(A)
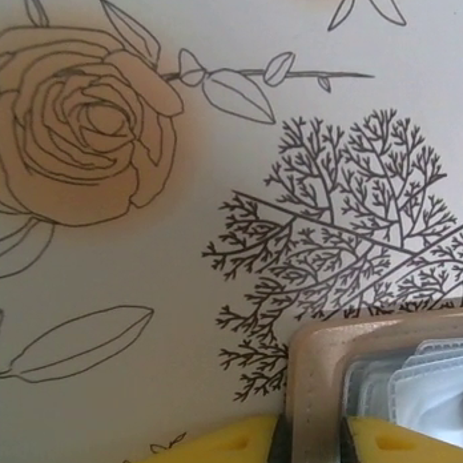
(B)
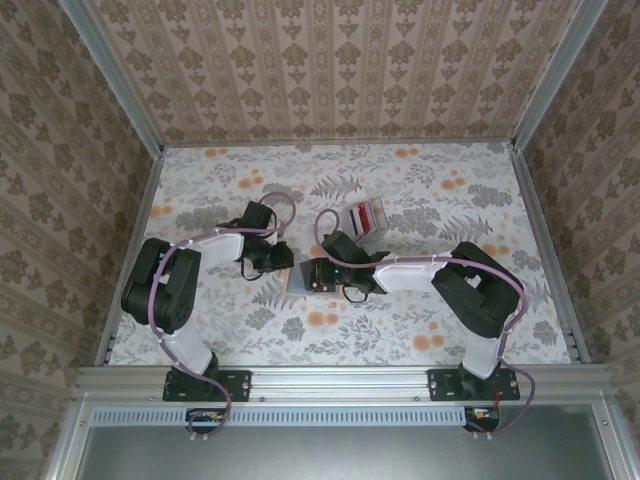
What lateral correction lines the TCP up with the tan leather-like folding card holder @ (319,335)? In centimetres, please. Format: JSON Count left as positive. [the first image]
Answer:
{"left_cm": -0.1}
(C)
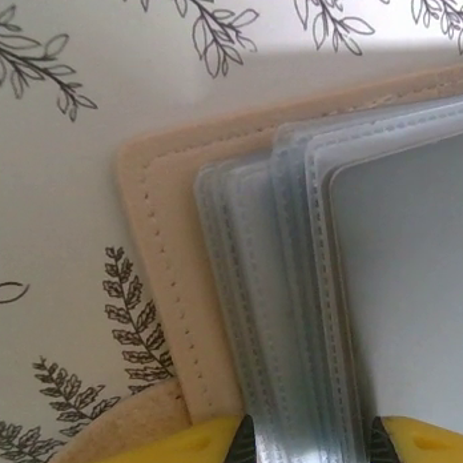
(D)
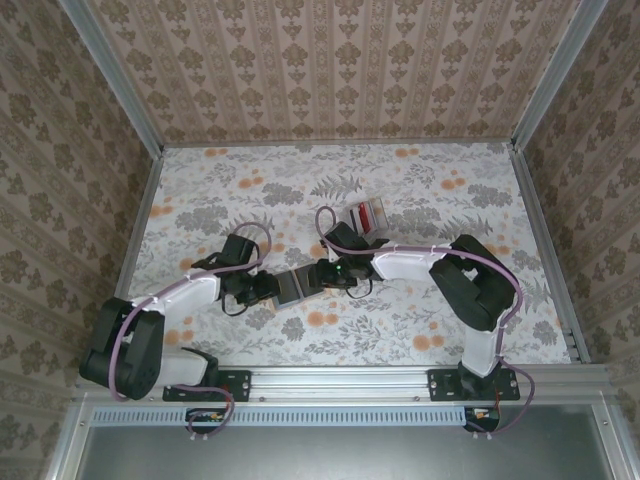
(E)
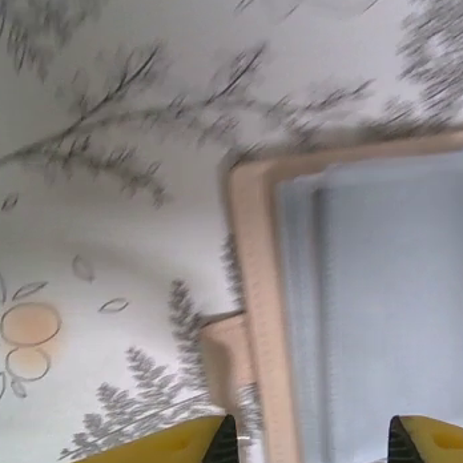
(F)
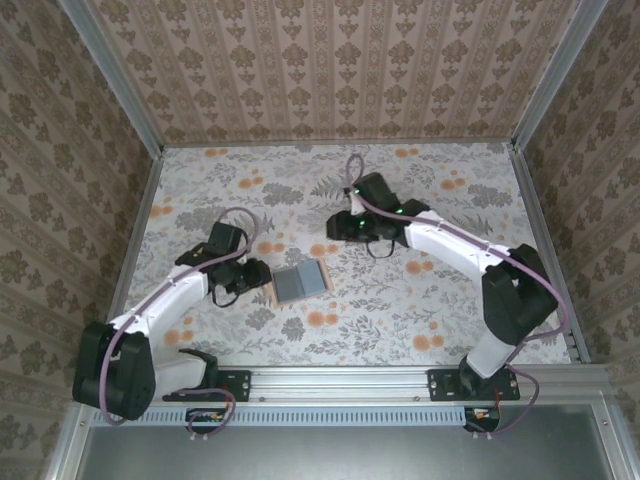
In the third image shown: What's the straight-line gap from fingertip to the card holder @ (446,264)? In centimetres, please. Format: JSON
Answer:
{"result_cm": 4.0}
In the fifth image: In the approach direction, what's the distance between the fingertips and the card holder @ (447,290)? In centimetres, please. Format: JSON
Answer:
{"result_cm": 8.4}
